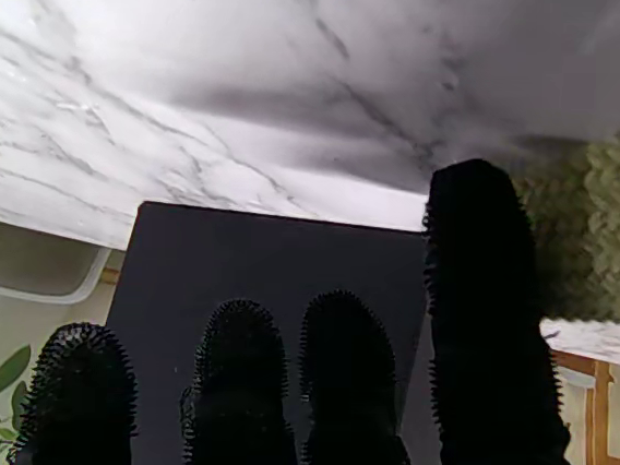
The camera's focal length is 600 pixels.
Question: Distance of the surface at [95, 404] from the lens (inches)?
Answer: That's 4.2 in.

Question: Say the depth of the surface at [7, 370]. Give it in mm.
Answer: The camera is 636 mm from the surface at [7, 370].

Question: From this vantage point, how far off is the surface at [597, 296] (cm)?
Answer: Looks like 9.2 cm.

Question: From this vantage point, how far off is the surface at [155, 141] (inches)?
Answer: Approximately 6.9 in.

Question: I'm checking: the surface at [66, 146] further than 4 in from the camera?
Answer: Yes

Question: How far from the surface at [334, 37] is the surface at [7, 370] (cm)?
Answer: Straight line: 64.8 cm.

